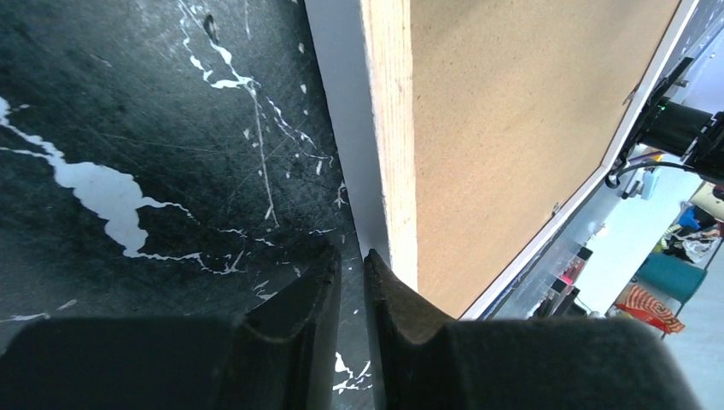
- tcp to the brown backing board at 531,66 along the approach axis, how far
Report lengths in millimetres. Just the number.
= 81
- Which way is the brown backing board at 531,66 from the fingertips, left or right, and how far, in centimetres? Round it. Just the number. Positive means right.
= +9
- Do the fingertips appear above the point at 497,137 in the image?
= no
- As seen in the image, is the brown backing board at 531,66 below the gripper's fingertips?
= no
